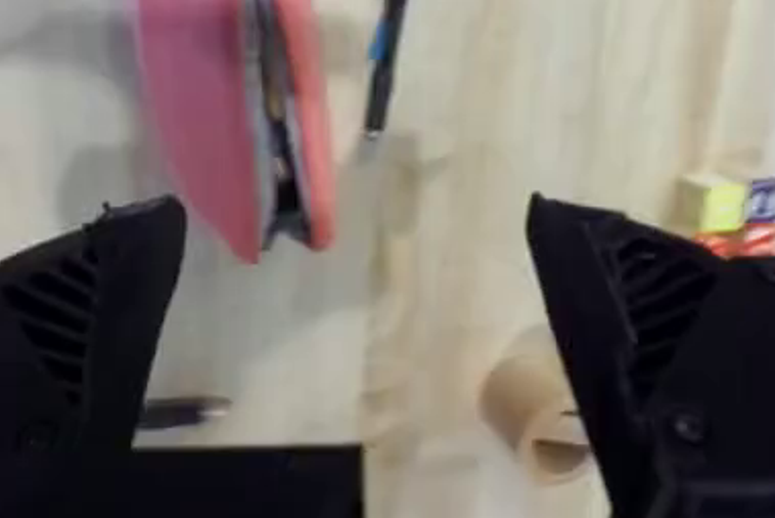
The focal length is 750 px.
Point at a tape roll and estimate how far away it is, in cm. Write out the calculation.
Location: (528, 398)
Opposite edges: (509, 353), (555, 482)
Size in the image = sqrt((555 - 509)^2 + (482 - 353)^2) = 137 px
Actual size: about 8.1 cm
Depth = focal length * actual size / size in the image = 750 * 8.1 / 137 = 44.3 cm
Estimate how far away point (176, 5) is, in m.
0.335
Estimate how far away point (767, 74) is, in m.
0.492
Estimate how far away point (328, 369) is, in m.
0.457
